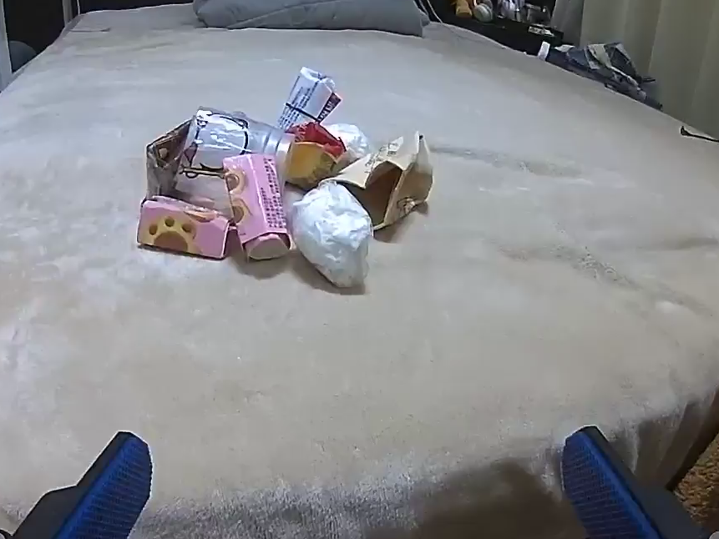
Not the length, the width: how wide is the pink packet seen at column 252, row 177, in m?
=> approx. 0.031 metres
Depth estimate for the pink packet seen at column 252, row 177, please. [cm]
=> approx. 30.2 centimetres
